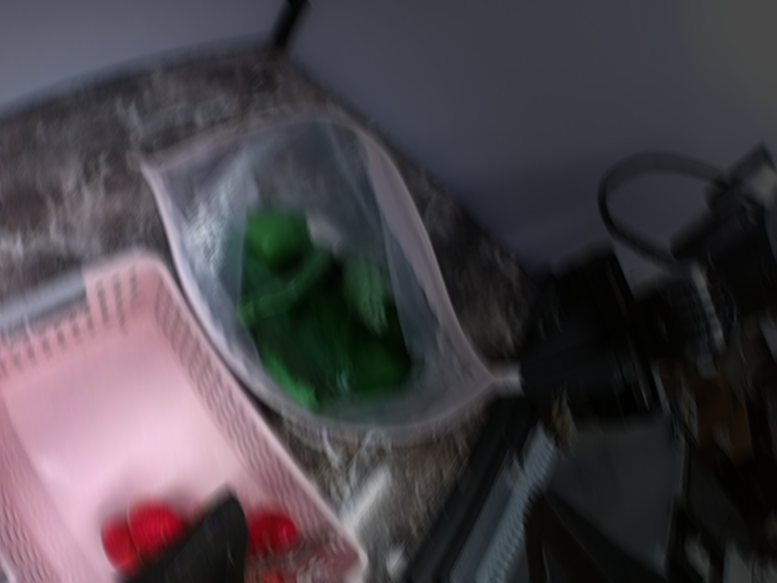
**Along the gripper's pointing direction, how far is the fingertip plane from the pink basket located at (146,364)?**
Something like 20.6 cm.

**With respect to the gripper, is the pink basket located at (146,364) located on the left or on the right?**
Left, as far as I can tell.

